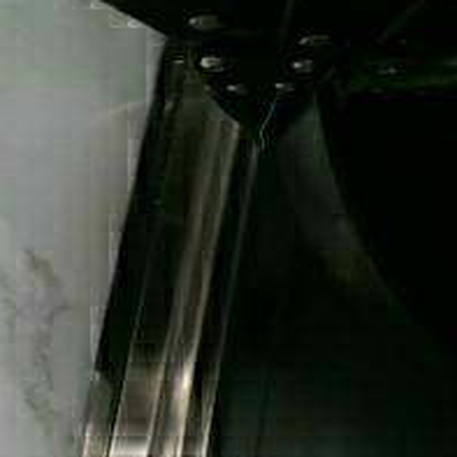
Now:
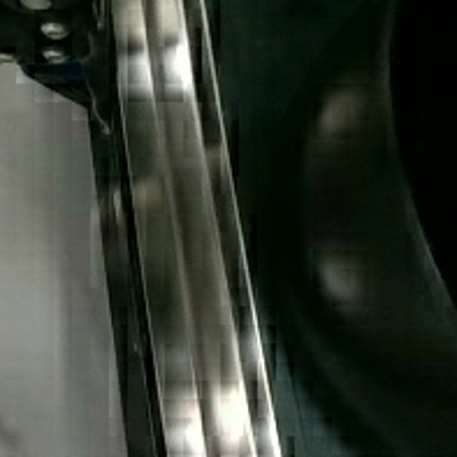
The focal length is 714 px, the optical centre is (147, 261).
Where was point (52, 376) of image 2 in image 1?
[96, 249]
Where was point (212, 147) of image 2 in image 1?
moved
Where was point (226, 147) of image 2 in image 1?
moved
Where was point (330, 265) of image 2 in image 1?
moved
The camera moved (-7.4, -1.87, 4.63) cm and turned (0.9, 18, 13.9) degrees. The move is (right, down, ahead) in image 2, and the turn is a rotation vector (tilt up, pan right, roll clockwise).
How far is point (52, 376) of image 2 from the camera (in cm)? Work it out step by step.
In image 1: (96, 249)
Lens distortion: small
Without the rotation = (96, 249) rotated by (-0.9, -18, -13.9) degrees = (-140, 302)
Parallax in x = -140 − 52 = -192 px
Pixels from centre = -140 − 147 = -287 px
Depth = (focal length × move right − pixels from centre × move ahead) / parallax = (714 × (-7.4) − (-287) × 4.63) / (-192) = (-5283.6 − (-1328.81)) / (-192) = -3954.79 / (-192) = 20.6 cm
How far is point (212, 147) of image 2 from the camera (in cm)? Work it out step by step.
In image 1: it moved, so can't triangulate
Estimated depth ≈ 20.6 cm
